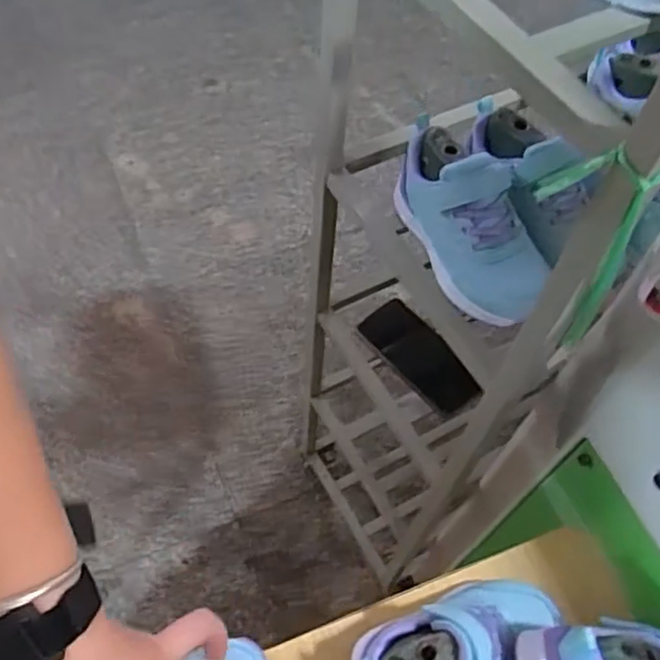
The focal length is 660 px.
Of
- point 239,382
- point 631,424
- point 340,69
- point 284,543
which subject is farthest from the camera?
point 239,382

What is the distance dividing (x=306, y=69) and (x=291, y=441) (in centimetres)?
122.3

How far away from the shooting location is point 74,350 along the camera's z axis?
152.0 centimetres

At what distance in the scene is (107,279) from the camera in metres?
1.61

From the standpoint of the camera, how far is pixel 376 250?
1.69 metres

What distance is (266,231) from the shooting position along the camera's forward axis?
5.621 ft

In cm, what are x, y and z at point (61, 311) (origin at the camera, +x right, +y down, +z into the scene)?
(-63.9, -4.3, 155.2)

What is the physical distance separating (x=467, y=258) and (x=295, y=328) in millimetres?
1025

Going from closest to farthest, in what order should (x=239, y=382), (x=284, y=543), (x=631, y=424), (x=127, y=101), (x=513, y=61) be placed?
(x=513, y=61) → (x=631, y=424) → (x=284, y=543) → (x=239, y=382) → (x=127, y=101)

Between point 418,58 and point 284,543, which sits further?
point 418,58

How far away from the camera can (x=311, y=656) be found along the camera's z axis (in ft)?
1.60

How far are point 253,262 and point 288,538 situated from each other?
0.69m

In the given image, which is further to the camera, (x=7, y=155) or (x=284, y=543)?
(x=7, y=155)

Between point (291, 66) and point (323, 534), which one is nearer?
point (323, 534)

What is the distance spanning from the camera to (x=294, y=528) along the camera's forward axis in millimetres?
1297

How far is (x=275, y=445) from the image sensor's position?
4.548 feet

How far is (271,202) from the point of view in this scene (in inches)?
69.57

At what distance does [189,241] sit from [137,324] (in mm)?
296

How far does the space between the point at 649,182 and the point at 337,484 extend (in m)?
1.00

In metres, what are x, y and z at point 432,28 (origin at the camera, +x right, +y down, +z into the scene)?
(0.301, -0.886, 1.980)

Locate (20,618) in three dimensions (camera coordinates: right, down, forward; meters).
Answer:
(-0.147, 0.137, 0.303)

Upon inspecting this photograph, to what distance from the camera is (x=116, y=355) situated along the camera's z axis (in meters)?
1.52

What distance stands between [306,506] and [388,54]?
1481 millimetres
